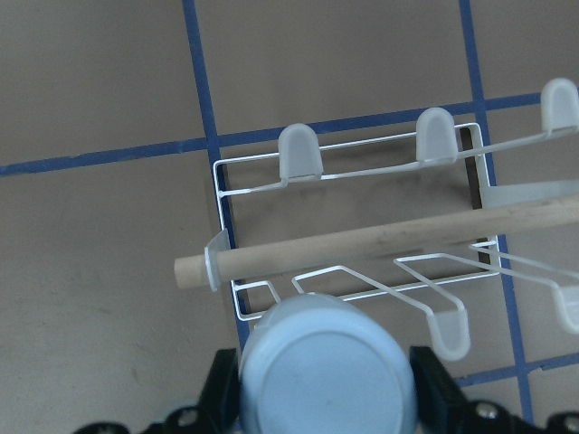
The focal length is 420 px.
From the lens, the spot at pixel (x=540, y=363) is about 0.38 m away.
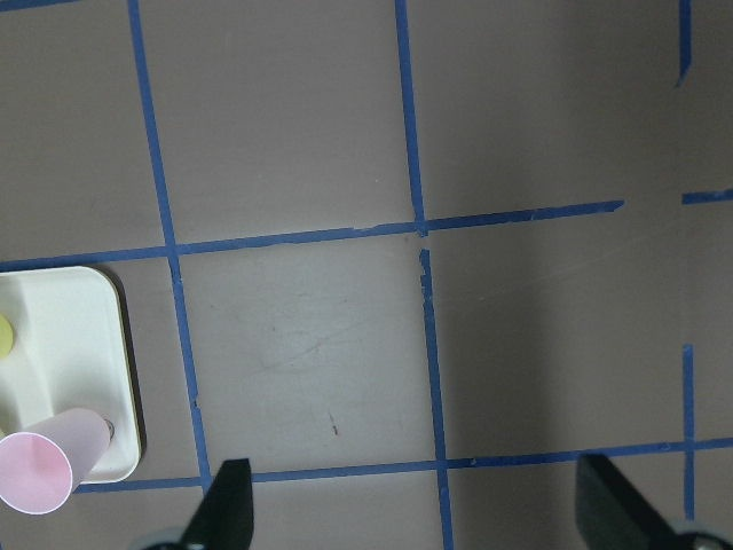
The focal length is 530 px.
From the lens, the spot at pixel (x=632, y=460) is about 0.52 m away.
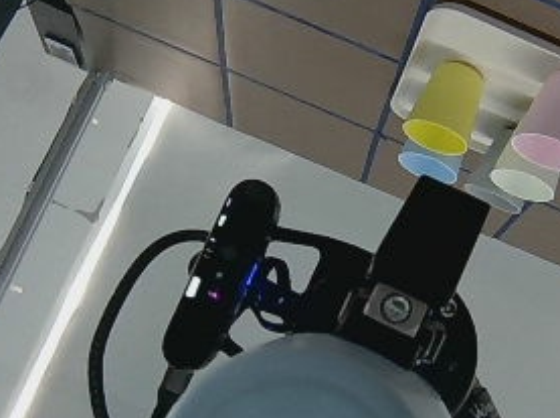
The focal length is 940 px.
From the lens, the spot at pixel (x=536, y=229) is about 1.43 m away.
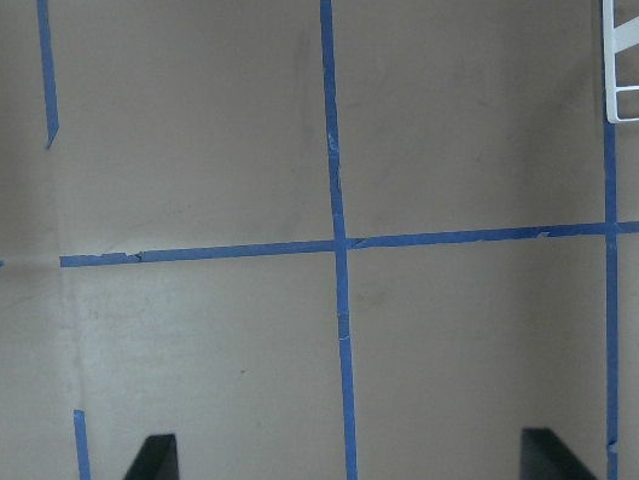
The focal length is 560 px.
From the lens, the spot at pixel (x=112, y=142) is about 0.48 m away.
